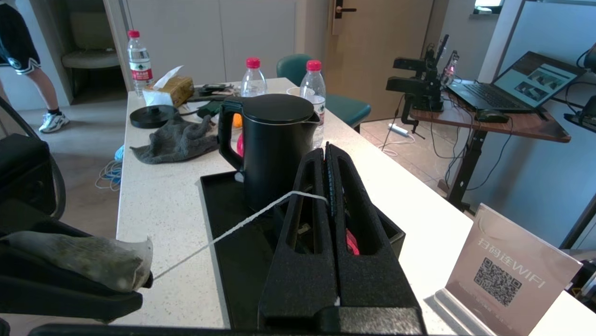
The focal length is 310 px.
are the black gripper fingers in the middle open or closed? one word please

closed

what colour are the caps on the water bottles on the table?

the bottle caps are a pinkish red.

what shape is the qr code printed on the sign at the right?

a square

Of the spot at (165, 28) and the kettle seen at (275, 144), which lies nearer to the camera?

kettle seen at (275, 144)

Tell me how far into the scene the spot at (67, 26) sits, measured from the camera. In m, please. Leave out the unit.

3.55

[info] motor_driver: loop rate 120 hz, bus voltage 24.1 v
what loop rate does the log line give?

120 hz

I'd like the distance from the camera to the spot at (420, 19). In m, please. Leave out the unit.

2.49

